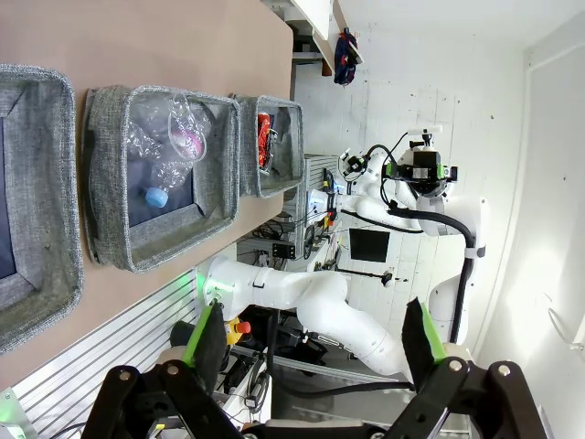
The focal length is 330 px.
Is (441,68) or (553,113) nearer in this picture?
(553,113)

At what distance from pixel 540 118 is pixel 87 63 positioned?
11.658 ft

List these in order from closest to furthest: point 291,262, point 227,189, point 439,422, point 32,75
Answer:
point 439,422
point 32,75
point 227,189
point 291,262

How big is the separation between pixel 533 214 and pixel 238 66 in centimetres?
308.8

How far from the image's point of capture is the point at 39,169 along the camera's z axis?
0.858 ft

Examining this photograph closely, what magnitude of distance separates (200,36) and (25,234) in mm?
445

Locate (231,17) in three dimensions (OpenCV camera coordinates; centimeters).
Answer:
(-13.4, -43.4, 59.6)

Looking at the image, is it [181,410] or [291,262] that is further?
[291,262]

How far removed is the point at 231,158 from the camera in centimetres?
57.5

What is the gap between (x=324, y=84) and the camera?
354.6 cm

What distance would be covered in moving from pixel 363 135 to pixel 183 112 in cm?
322.9

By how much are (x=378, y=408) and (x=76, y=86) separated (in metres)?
3.583

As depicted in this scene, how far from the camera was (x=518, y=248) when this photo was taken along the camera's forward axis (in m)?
2.820

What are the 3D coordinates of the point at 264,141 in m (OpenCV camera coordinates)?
(-0.071, -0.191, 0.747)

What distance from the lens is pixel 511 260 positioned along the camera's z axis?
2.955m

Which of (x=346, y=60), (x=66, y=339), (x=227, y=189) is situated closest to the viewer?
(x=66, y=339)

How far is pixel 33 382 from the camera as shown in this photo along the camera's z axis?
1.256 feet

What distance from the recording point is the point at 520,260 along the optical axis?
272.9 centimetres

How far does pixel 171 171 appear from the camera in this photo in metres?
0.462

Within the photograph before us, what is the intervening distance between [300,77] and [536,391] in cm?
394.5

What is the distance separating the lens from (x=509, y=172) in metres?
2.984

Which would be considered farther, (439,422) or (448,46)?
(448,46)

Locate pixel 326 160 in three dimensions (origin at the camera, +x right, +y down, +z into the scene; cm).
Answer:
(22.8, -46.6, 238.7)
